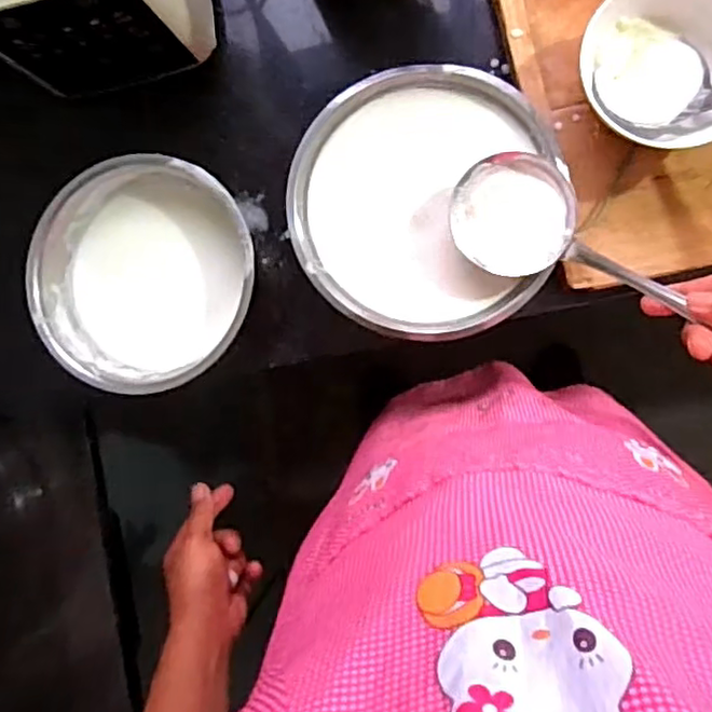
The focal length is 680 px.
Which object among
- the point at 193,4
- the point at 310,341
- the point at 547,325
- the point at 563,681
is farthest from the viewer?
the point at 547,325

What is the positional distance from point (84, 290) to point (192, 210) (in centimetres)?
13.7

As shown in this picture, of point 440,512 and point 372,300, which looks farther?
point 372,300

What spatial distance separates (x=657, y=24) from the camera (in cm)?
55.0

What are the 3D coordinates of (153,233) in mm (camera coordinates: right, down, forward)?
(-195, -121, 645)

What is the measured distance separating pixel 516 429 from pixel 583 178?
0.847 feet

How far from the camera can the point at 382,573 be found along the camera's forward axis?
0.347m

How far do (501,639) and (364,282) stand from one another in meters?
0.399

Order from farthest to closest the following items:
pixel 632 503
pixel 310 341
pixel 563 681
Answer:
pixel 310 341, pixel 632 503, pixel 563 681

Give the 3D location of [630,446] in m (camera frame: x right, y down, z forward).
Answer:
(0.180, 0.056, 0.464)

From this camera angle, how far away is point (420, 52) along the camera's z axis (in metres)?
0.679

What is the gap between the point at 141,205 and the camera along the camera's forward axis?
2.098 feet

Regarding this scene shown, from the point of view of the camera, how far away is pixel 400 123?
611mm

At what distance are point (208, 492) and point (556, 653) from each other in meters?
0.492

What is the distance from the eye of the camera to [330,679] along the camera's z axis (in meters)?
0.289

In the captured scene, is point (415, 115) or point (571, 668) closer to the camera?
point (571, 668)

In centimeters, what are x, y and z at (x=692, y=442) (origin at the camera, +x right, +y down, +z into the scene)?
(66.0, 16.0, 138.7)

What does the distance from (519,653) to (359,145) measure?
0.466m

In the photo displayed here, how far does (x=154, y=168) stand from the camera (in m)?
0.616

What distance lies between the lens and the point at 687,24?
0.536m

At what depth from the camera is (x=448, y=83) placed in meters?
0.594

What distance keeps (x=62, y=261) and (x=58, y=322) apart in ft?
0.193

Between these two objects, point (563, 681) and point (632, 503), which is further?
point (632, 503)
